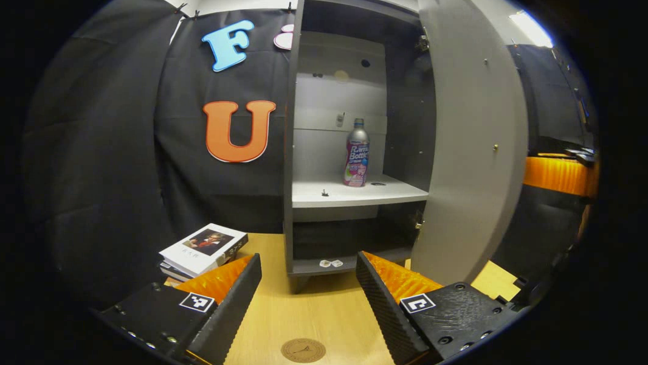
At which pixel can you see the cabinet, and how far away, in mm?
(353, 103), 596 mm

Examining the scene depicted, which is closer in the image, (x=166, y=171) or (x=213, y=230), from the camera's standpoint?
(x=213, y=230)

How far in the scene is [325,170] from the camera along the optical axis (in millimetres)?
635

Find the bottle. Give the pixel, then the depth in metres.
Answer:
(356, 154), 0.476 metres

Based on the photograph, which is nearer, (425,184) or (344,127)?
(425,184)

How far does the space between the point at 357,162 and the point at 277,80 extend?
55.0 centimetres

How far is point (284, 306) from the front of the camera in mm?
406

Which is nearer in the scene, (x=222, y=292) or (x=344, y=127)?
(x=222, y=292)

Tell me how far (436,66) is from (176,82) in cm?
99.1

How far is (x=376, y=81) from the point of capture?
59.3cm

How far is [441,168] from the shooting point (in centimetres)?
39.7

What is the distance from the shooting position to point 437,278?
1.206 feet

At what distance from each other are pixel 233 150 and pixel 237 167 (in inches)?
3.22

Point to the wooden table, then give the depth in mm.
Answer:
[317, 309], 405 mm

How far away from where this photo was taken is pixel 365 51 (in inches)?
21.93

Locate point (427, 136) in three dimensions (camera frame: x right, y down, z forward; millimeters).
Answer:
(268, -129, 437)

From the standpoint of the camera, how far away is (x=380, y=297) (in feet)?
0.31

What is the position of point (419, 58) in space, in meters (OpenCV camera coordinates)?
(0.280, -0.393, 0.399)

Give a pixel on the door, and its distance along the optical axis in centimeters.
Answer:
(475,133), 28.8 centimeters

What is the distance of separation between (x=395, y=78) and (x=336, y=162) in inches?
15.44

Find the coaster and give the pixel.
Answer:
(304, 350)

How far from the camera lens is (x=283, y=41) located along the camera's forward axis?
650mm
